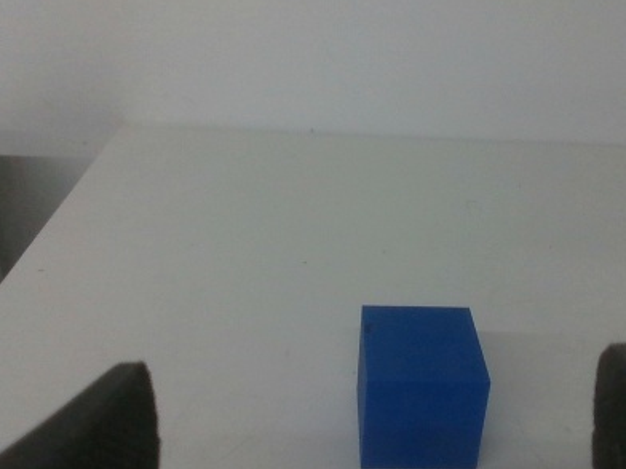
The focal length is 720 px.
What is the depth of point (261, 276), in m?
0.44
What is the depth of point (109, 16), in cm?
60.1
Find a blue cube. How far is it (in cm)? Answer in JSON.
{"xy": [423, 374], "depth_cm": 28.9}
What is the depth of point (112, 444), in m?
0.10
